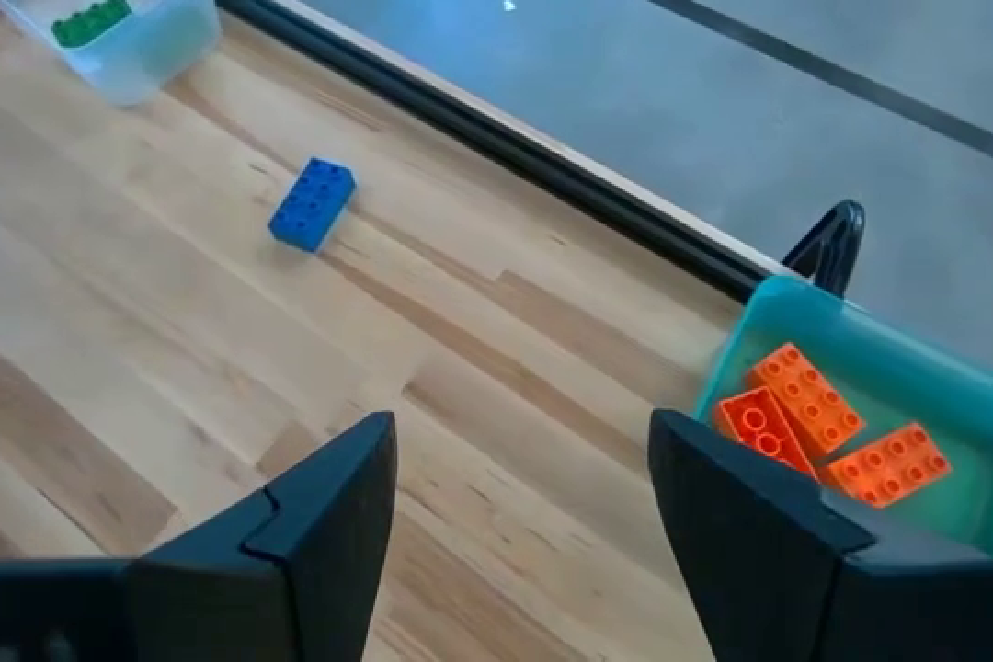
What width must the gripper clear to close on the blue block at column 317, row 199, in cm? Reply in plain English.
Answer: From the image, the width of the blue block at column 317, row 199 is estimated at 3.4 centimetres.
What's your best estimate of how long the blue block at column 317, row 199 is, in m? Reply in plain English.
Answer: End to end, the blue block at column 317, row 199 spans about 0.067 metres.
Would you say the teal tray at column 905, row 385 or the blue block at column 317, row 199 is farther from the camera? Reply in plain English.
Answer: From the camera's viewpoint, the farther of the teal tray at column 905, row 385 and the blue block at column 317, row 199 is the blue block.
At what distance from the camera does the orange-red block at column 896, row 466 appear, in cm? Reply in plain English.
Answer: In camera coordinates, the orange-red block at column 896, row 466 has a depth of 34.1 centimetres.
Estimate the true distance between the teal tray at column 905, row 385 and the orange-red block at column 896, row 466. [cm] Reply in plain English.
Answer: The orange-red block at column 896, row 466 lies at a distance from the teal tray at column 905, row 385 of about 5.1 centimetres.
